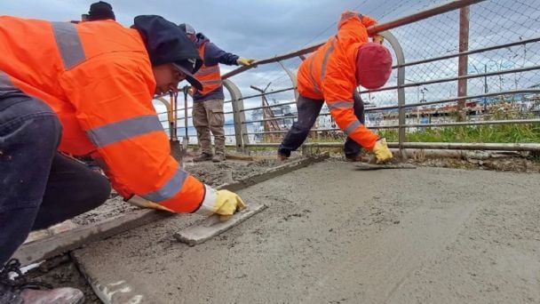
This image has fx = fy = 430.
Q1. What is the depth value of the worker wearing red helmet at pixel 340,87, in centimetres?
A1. 266.5 cm.

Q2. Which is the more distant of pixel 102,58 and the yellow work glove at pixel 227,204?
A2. The yellow work glove at pixel 227,204.

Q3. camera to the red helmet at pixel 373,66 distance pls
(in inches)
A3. 103.2 in.

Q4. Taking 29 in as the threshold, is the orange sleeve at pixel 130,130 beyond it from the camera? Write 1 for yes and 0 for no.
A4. 1

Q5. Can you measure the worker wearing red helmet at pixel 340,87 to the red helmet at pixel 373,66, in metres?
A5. 0.232 m.

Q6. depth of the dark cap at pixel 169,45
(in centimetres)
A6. 148.1 cm.

